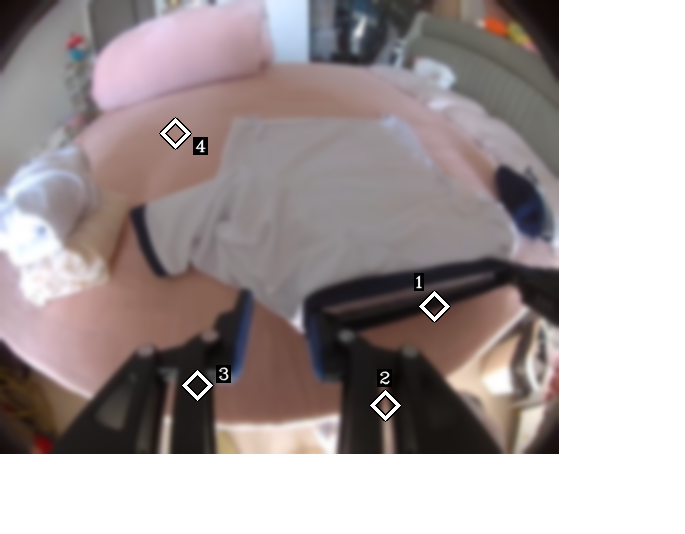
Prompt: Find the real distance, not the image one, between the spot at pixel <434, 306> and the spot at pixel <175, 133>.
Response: 20.1 inches

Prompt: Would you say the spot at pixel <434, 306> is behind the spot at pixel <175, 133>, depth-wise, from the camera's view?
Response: no

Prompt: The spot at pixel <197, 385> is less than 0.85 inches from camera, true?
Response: no

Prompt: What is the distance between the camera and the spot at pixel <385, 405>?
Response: 4.3 inches

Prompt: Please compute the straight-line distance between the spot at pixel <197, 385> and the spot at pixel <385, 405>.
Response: 5.7 inches

